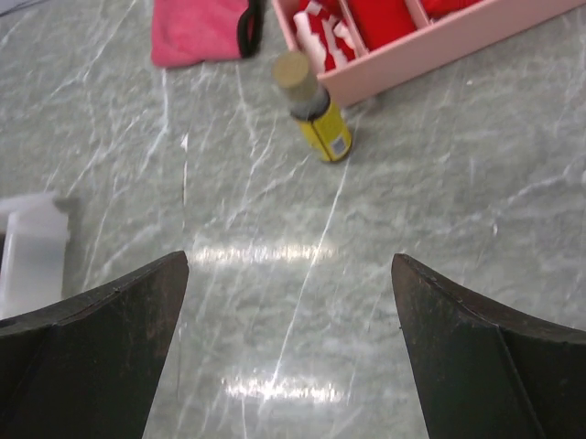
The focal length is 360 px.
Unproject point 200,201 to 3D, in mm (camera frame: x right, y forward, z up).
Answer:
(-121, 434, 20)

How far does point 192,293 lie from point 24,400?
0.362 metres

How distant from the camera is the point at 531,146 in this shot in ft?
1.110

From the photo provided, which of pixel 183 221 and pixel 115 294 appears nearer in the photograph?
pixel 115 294

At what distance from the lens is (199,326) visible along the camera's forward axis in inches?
15.93

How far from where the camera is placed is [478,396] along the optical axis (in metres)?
0.075

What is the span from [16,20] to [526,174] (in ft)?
2.626

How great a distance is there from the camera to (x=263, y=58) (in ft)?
1.460

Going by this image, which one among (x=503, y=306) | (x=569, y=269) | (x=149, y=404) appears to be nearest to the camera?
(x=503, y=306)

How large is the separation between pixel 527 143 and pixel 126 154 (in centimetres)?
47.2

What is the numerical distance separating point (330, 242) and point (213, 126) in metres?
0.210

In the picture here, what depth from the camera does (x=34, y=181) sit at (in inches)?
20.62

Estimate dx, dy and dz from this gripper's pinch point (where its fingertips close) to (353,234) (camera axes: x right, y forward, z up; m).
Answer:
(0.061, 0.223, 0.001)

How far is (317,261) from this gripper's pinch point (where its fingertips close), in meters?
0.232

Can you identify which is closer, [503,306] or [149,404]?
[503,306]

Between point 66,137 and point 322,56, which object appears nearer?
point 322,56

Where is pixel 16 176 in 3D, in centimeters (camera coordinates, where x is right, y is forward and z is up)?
(-42.9, 53.8, 6.2)

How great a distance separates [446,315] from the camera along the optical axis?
0.300 ft

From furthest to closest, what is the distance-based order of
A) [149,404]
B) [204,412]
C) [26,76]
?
[26,76]
[204,412]
[149,404]

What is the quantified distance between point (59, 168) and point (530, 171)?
1.938ft

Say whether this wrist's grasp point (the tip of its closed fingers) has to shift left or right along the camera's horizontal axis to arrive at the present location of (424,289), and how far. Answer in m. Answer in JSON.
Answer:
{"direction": "right", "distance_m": 0.043}

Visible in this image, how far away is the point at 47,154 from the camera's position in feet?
1.726

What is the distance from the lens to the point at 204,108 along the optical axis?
45.7cm

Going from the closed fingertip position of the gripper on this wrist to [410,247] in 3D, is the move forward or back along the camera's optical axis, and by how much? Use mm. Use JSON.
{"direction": "forward", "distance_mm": 204}

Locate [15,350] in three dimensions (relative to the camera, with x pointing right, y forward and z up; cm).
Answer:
(-4.9, 6.1, -2.3)

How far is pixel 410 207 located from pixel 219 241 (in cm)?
21.5

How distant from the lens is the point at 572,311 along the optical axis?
0.305m
